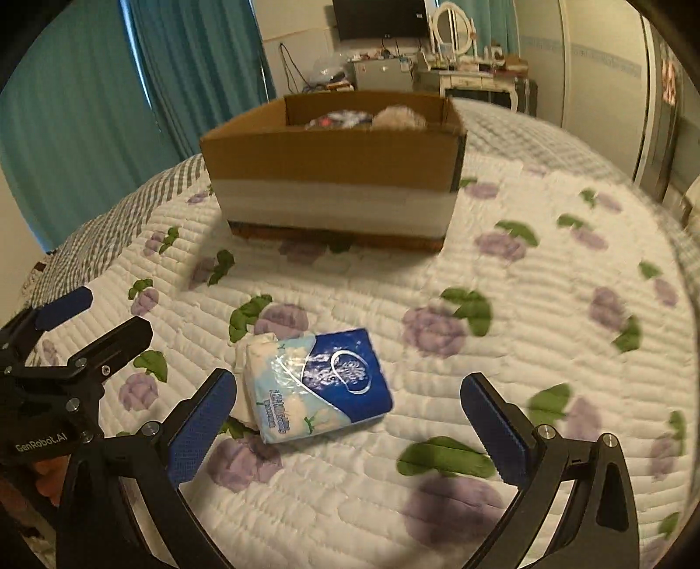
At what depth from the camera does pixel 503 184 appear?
10.97 inches

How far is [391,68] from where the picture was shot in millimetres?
1320

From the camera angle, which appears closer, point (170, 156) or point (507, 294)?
point (507, 294)

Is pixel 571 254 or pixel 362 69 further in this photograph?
pixel 362 69

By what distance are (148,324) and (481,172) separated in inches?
15.13

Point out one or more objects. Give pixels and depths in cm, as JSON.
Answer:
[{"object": "box", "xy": [333, 171], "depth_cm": 17.8}, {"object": "tissue pack", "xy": [320, 385], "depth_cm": 12.9}, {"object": "quilt", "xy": [547, 333], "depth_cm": 14.7}]

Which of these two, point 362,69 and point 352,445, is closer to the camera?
point 352,445

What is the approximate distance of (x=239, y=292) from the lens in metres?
0.222

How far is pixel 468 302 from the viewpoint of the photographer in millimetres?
181

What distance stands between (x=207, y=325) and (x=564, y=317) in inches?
11.25

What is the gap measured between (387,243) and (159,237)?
1.022 feet

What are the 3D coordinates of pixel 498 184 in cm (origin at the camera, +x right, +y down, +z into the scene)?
(18.7, -13.7, 28.0)

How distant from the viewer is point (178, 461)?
5.7 centimetres

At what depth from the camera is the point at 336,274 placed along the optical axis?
0.215 m

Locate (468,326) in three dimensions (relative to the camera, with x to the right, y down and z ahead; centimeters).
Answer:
(8.0, 2.2, 16.8)

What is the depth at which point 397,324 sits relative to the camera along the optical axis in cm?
18.1

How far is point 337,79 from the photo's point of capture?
1341 mm

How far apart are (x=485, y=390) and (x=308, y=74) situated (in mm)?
2211
